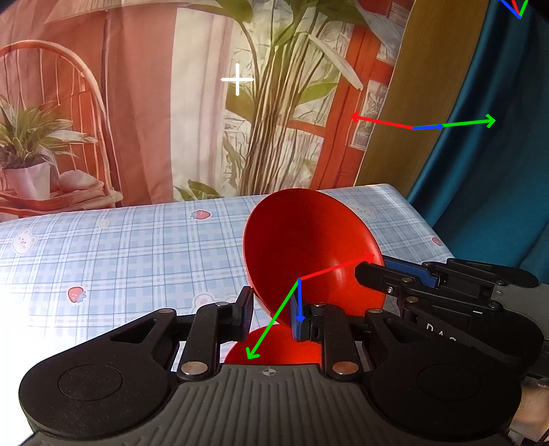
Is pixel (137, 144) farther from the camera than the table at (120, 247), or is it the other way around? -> Pixel (137, 144)
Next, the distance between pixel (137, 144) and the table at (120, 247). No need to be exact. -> 20 cm
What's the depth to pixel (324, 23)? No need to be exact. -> 31 cm
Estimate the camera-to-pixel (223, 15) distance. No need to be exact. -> 27 cm
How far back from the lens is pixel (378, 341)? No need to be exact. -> 7 cm
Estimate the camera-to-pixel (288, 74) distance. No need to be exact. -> 37 cm
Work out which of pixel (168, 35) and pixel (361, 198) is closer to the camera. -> Pixel (168, 35)
